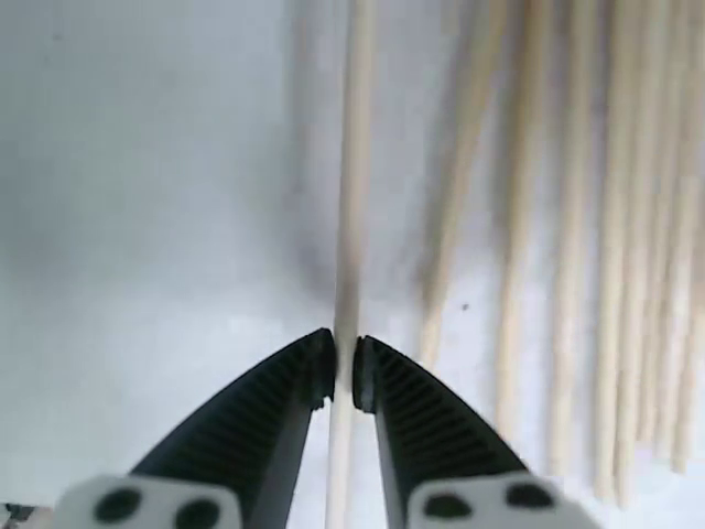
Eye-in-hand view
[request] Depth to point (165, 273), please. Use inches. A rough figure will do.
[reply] 5 in or so.
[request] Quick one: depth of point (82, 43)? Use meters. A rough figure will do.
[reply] 0.11 m, roughly.
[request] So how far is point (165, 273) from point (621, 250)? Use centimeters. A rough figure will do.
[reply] Roughly 12 cm.
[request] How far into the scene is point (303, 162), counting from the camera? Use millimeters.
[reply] That's 118 mm.
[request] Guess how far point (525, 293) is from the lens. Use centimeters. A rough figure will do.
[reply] It's 13 cm away.
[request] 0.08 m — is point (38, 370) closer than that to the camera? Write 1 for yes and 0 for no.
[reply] 0
